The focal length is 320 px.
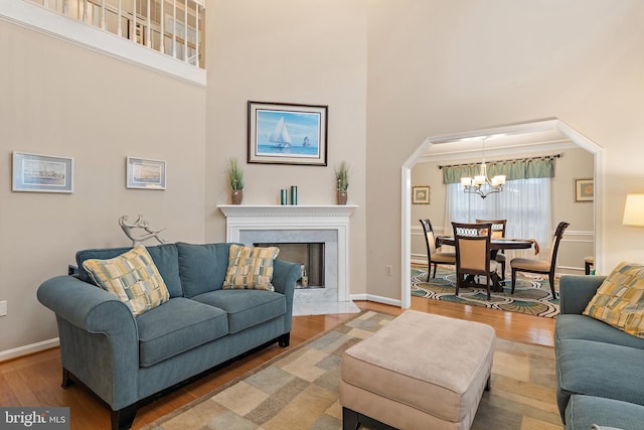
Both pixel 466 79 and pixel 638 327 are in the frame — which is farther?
pixel 466 79

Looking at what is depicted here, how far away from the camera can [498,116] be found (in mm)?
3373

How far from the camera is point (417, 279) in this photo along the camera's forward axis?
563cm

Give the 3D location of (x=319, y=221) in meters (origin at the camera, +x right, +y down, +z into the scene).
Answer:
(-0.03, 0.08, 4.08)

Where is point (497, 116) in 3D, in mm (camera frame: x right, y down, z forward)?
(1835, -1031, 3379)

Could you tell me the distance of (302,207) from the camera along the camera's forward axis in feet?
12.9

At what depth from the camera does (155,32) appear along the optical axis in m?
4.68

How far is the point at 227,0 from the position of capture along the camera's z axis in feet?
12.7

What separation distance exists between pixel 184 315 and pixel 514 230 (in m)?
6.42

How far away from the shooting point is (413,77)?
390 cm

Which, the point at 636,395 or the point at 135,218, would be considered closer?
the point at 636,395

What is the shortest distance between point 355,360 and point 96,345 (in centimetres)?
140

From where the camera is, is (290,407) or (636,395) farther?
(290,407)

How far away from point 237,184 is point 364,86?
210 cm

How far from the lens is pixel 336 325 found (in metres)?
3.27

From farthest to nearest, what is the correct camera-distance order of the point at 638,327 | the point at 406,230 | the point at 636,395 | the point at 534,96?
1. the point at 406,230
2. the point at 534,96
3. the point at 638,327
4. the point at 636,395

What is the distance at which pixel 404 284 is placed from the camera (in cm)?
394

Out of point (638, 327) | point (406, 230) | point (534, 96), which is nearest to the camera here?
point (638, 327)

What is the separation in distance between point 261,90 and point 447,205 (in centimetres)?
497

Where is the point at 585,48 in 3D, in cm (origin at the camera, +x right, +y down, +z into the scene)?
(240, -151, 295)

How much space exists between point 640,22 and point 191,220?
463cm

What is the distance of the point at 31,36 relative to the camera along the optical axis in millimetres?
2633

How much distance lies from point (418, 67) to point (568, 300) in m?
2.90
